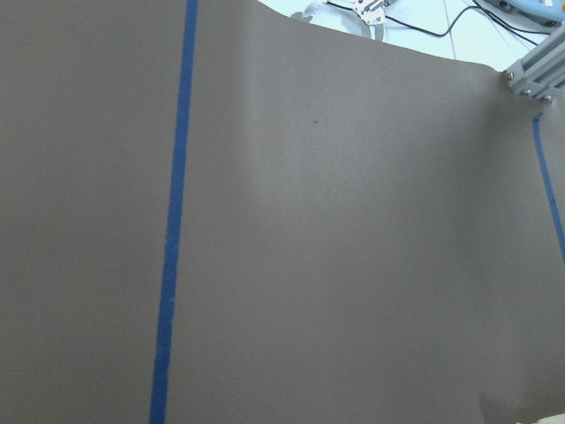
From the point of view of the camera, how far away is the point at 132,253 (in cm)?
29.4

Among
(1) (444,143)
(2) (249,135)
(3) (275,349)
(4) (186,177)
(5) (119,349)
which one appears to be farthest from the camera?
(1) (444,143)

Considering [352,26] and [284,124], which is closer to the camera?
[284,124]

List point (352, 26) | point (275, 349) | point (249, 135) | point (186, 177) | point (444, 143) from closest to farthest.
point (275, 349)
point (186, 177)
point (249, 135)
point (444, 143)
point (352, 26)

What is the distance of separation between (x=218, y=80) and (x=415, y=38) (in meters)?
0.40

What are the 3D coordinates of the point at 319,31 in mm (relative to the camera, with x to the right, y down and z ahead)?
(37, -188, 422)

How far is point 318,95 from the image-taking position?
39.4 cm

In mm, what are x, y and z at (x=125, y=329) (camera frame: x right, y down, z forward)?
(-105, 78, 276)

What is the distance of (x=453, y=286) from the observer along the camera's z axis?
0.37 meters

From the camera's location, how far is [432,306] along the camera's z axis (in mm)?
354

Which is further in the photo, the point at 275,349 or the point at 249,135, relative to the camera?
the point at 249,135

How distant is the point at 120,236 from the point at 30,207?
0.06 meters

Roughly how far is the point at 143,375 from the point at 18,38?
276 millimetres

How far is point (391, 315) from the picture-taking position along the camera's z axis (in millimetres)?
339

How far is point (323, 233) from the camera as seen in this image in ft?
1.14

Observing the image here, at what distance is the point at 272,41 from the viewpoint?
1.310 feet

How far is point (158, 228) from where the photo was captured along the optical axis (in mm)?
305

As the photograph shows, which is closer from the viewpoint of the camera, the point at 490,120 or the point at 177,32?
the point at 177,32

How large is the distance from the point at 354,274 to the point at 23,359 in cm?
24.1

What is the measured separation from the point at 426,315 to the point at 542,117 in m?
0.31

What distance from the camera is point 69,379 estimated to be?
0.843 feet

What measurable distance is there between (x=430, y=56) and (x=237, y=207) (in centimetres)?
29.6

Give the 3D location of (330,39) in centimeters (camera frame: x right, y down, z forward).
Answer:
(4.9, -18.1, 42.4)
